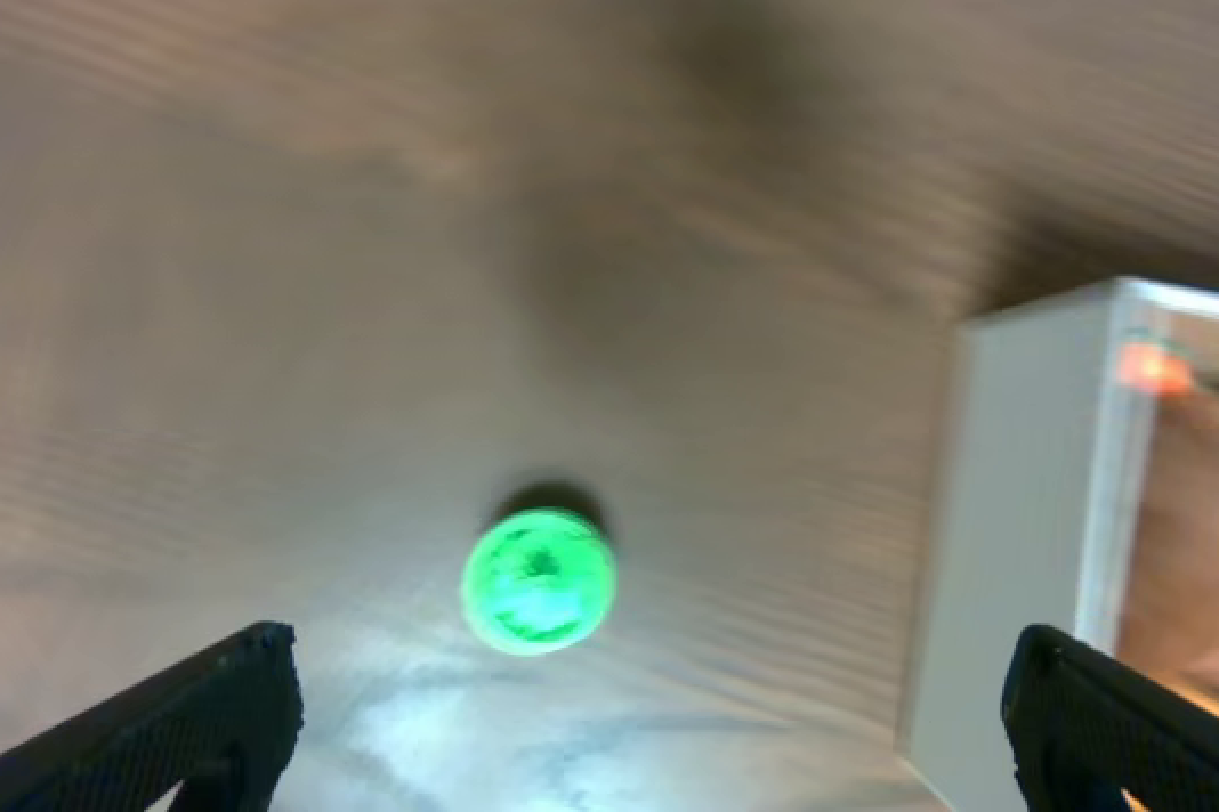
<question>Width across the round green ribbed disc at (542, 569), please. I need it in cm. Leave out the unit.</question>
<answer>5.5</answer>
